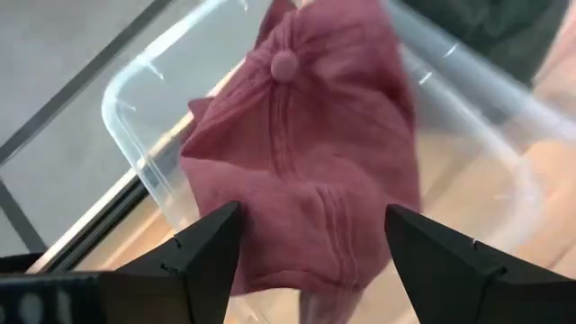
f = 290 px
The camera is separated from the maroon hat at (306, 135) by 129 mm.
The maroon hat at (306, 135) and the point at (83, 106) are 1720 mm apart.
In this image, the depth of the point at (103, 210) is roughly 351 mm.
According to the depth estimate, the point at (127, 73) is 226 mm from the camera.
